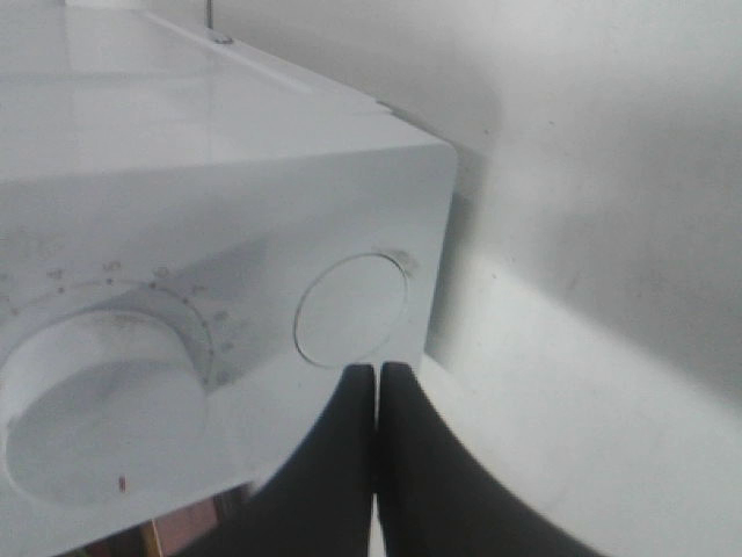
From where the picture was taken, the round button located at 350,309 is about 0.155 m away.
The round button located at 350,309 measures 0.035 m across.
